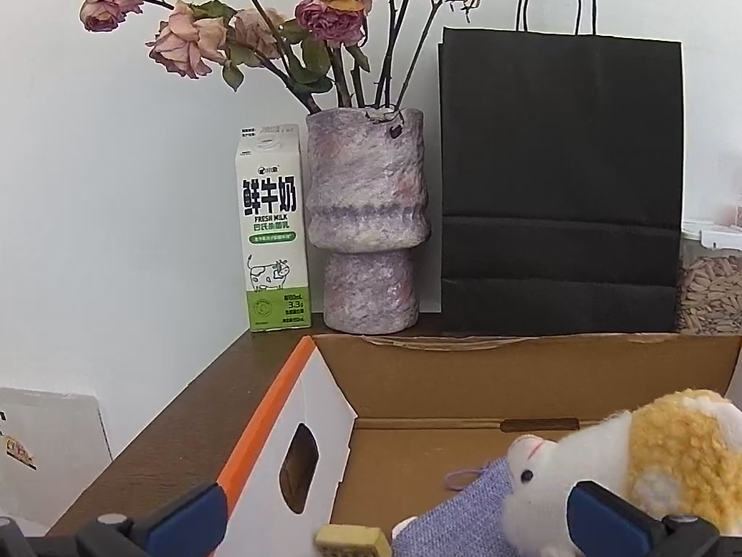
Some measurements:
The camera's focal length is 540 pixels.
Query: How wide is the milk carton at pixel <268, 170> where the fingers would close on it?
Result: 2.8 inches
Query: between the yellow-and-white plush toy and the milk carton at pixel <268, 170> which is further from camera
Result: the milk carton
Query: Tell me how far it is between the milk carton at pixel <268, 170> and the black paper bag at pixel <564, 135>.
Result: 12.4 inches
